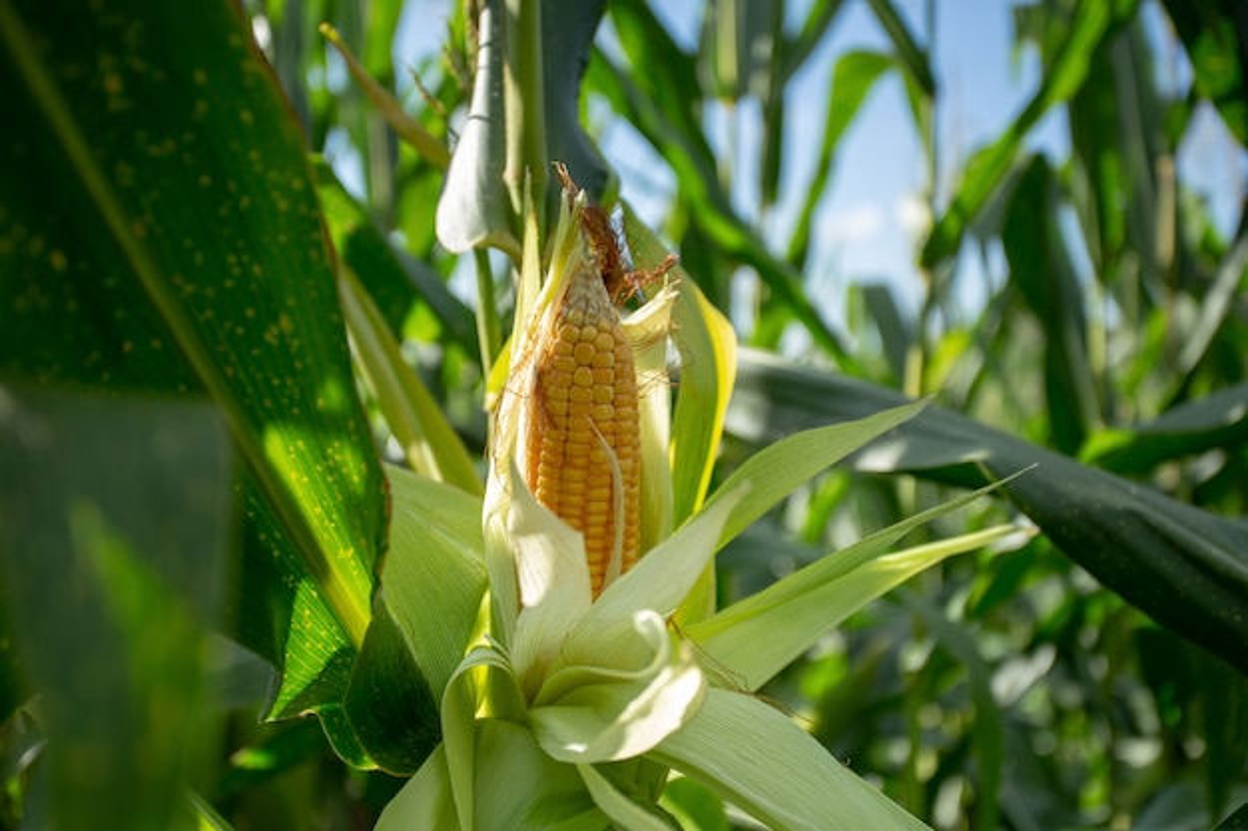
Q: How far should the jaws open to grab the corn cob? Round it.
A: approx. 4 centimetres
Q: How far off is the corn cob from whoever took this picture? Round it.
A: approx. 68 centimetres
